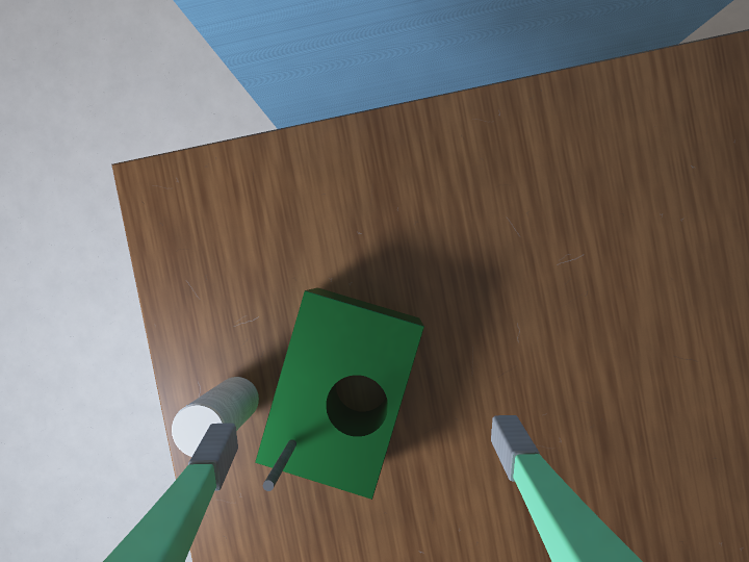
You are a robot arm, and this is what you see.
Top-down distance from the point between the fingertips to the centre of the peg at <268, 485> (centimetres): 8.7
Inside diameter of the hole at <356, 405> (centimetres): 4.5
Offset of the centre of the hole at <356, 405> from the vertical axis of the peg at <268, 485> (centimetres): 5.5
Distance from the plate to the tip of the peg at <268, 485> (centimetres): 5.8
